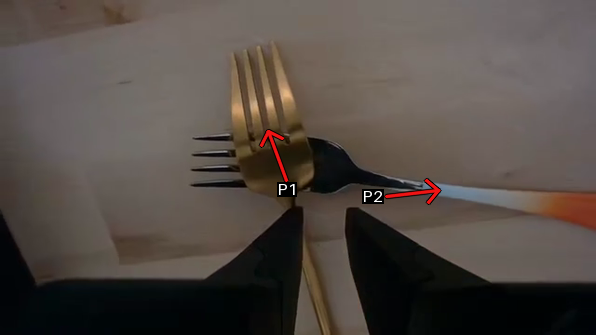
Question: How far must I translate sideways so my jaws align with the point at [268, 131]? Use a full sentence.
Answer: The side offset from the fingertips to the point at [268, 131] works out to 21 mm left.

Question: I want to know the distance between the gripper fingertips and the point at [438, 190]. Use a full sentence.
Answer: The straight-line distance between the gripper tips and the point at [438, 190] is 47 mm.

